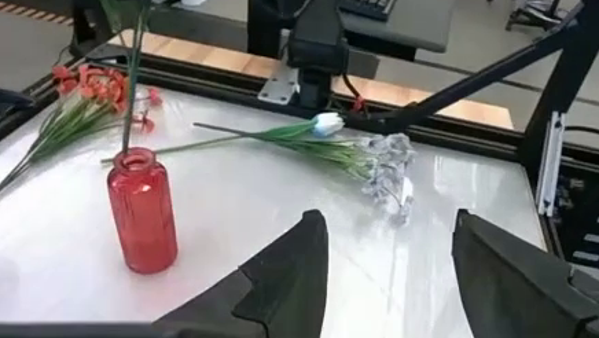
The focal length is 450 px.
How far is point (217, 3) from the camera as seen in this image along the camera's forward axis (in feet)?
10.562

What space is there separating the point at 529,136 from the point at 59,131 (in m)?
0.669

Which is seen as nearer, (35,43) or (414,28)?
(414,28)

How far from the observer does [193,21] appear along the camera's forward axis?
2965 mm

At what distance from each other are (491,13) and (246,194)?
3.717m

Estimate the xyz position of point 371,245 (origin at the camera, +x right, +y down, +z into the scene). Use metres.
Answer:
(0.087, 0.091, 0.530)

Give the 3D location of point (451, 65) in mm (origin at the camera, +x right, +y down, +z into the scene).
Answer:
(979, -669, 2755)

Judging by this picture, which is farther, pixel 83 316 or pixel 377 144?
pixel 377 144

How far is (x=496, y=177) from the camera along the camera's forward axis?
64.7 centimetres

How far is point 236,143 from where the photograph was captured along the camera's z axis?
657 mm

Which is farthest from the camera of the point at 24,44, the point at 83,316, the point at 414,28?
the point at 24,44

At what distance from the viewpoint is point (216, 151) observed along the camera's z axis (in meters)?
0.640

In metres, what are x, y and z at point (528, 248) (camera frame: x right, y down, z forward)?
(0.044, 0.015, 0.081)

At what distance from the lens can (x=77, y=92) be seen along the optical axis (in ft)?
2.213

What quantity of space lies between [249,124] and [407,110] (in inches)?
9.62

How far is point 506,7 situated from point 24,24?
11.911ft

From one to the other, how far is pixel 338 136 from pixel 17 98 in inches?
17.65

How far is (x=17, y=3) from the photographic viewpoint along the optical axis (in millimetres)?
2864

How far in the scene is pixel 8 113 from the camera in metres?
0.642

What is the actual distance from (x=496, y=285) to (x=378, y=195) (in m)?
0.513

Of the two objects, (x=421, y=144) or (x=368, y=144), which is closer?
(x=368, y=144)

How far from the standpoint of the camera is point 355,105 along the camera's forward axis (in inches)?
28.53

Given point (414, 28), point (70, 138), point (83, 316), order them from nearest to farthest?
point (83, 316) < point (70, 138) < point (414, 28)
